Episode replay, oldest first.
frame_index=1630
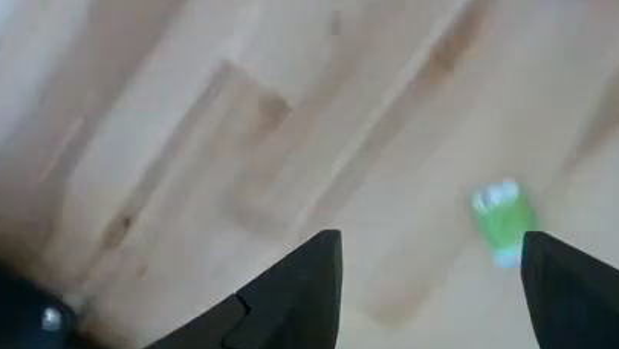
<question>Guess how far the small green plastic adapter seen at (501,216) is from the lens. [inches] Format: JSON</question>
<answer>{"value_in": 10.8}</answer>
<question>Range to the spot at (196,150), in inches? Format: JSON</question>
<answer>{"value_in": 11.3}</answer>
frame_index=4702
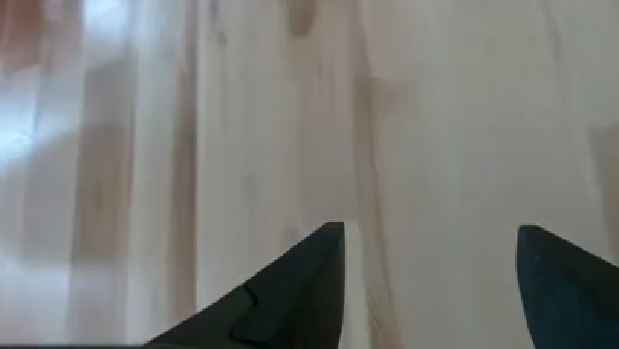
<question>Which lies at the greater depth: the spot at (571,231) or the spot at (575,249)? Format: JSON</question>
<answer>{"value": "spot at (571,231)"}</answer>
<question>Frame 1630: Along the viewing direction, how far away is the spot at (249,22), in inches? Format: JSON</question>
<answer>{"value_in": 10.7}</answer>
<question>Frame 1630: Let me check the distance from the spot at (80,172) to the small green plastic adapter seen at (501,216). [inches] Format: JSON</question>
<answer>{"value_in": 9.4}</answer>
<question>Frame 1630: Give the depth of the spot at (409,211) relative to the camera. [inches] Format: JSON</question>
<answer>{"value_in": 11.2}</answer>
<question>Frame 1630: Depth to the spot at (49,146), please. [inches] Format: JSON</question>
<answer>{"value_in": 11.5}</answer>
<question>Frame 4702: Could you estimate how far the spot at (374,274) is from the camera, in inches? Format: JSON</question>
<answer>{"value_in": 8.0}</answer>
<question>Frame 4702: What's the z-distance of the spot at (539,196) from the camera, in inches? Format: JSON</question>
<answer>{"value_in": 6.9}</answer>
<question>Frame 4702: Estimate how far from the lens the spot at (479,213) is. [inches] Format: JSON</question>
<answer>{"value_in": 7.3}</answer>
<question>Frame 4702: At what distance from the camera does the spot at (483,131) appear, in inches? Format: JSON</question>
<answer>{"value_in": 7.5}</answer>
